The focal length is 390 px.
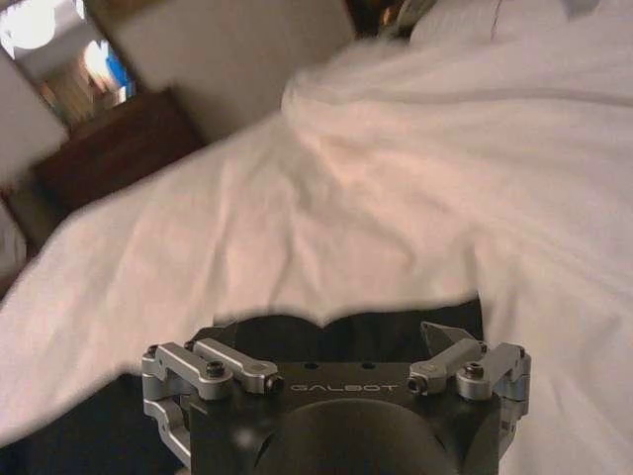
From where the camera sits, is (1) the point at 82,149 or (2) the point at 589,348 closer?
(2) the point at 589,348

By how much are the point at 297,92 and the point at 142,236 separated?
71.3 centimetres

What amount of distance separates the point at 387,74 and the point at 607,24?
1.281ft

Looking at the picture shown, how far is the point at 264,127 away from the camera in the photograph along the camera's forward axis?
146.2 centimetres

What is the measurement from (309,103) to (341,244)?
67.7 cm

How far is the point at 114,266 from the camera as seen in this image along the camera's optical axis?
0.909 meters

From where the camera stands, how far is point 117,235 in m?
1.086

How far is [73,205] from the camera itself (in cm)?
283.1

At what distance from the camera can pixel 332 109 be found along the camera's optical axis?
0.895 m

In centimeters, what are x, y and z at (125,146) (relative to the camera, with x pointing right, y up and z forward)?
(-133.6, 67.1, 275.3)

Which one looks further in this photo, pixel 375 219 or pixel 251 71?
pixel 251 71

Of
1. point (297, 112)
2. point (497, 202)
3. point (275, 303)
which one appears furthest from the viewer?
point (297, 112)

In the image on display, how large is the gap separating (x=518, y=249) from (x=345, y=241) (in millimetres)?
243

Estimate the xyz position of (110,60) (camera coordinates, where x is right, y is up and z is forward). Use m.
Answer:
(-1.525, 1.362, 2.902)

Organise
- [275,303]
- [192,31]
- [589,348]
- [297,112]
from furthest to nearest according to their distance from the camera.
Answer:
[192,31], [297,112], [275,303], [589,348]

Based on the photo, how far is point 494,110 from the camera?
48.0cm

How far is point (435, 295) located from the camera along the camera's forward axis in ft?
1.319

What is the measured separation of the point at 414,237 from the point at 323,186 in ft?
0.965

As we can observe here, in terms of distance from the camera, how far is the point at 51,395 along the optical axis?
58.2 cm

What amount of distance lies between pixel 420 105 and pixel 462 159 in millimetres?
194

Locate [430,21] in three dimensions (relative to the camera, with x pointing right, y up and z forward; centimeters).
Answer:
(44.2, 81.9, 143.3)

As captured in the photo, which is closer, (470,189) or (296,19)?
(470,189)

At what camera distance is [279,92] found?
3279 mm
